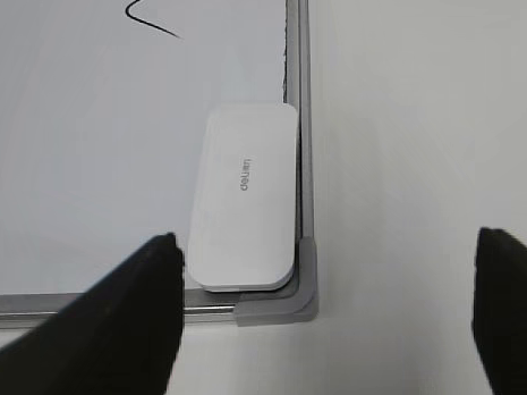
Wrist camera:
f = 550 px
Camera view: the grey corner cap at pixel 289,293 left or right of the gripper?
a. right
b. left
b
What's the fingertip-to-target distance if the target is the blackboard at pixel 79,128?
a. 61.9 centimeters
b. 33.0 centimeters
b
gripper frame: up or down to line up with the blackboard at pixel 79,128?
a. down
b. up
a
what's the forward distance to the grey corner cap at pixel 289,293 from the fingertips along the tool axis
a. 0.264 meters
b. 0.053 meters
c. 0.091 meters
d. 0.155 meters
d
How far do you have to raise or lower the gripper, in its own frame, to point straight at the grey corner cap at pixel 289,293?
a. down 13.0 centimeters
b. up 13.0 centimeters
a
